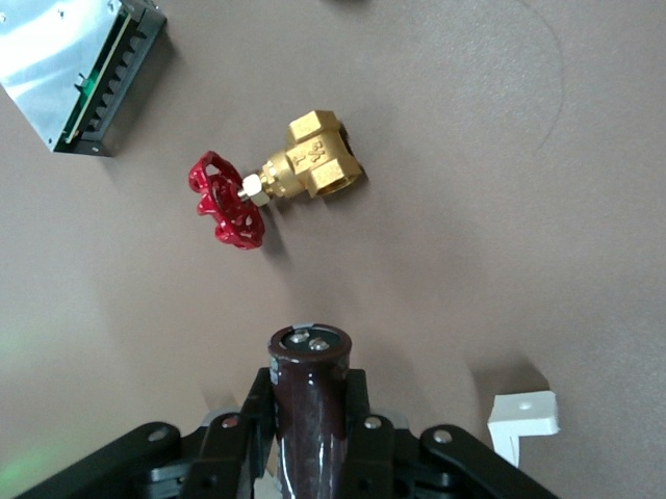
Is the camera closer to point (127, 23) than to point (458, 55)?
No
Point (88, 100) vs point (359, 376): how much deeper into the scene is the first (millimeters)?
70 millimetres
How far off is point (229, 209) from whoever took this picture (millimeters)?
191 millimetres
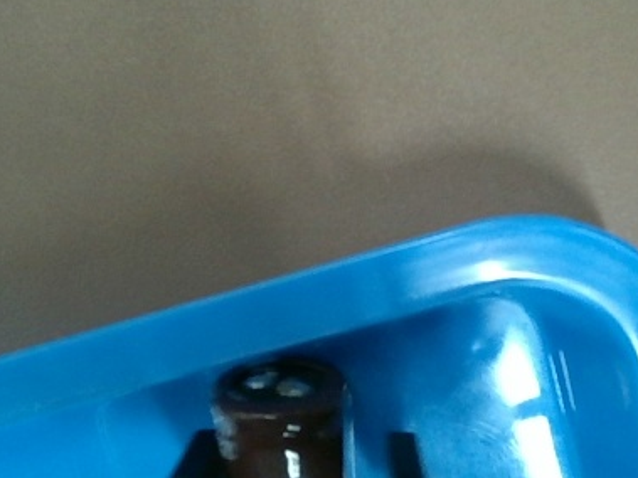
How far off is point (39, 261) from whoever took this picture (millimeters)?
158 millimetres
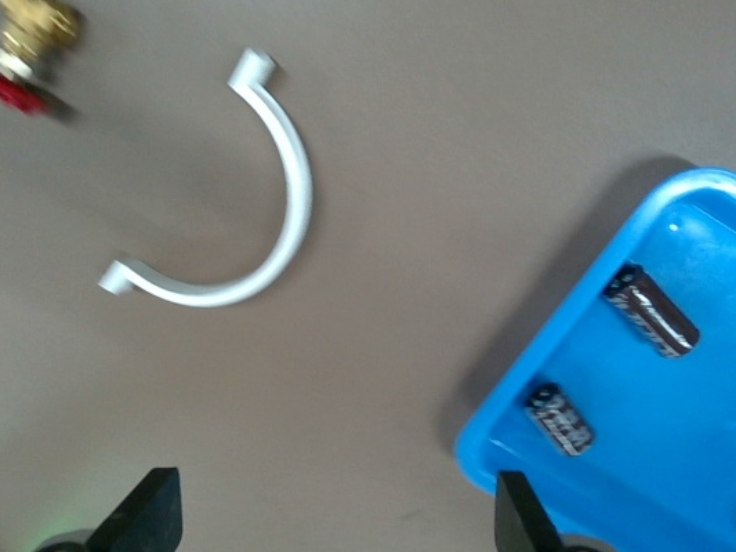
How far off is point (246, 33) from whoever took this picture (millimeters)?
343 millimetres
